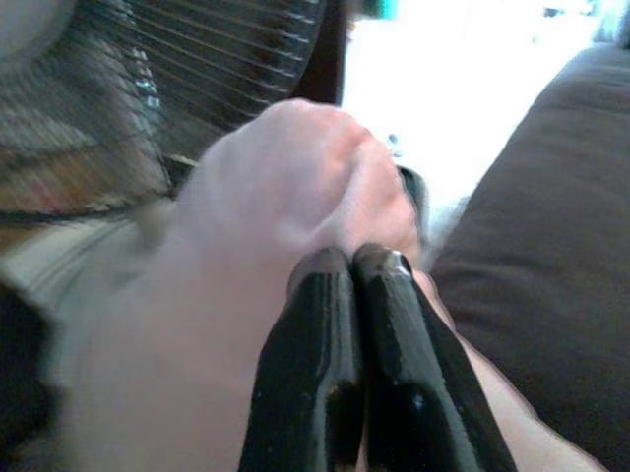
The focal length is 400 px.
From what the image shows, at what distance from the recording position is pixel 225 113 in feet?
0.930

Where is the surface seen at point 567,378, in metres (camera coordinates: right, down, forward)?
(0.145, 0.083, 0.230)

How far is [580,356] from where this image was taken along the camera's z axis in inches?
9.21

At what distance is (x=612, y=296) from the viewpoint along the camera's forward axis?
0.258m

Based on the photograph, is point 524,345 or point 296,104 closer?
point 296,104

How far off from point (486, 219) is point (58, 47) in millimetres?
344

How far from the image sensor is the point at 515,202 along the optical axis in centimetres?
33.8

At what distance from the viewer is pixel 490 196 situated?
36.2 cm

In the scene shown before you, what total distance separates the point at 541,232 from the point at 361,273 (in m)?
0.273

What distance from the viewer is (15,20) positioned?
0.807 feet

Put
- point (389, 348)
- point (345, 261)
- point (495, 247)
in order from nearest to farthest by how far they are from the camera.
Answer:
point (389, 348)
point (345, 261)
point (495, 247)

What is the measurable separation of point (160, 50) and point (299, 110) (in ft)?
0.603

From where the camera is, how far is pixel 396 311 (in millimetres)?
67

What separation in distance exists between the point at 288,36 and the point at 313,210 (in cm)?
19.8

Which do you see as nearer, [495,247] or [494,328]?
[494,328]

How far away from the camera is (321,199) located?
110 millimetres

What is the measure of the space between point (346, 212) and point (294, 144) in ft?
0.097

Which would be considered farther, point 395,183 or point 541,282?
point 541,282

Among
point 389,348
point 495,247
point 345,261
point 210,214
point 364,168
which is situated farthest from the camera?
point 495,247

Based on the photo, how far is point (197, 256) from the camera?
136 mm

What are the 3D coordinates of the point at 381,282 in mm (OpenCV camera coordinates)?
(12, 9, 74)

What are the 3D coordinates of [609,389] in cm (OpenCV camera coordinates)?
(16.5, 8.8, 22.5)

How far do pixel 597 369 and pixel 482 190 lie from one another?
197 mm
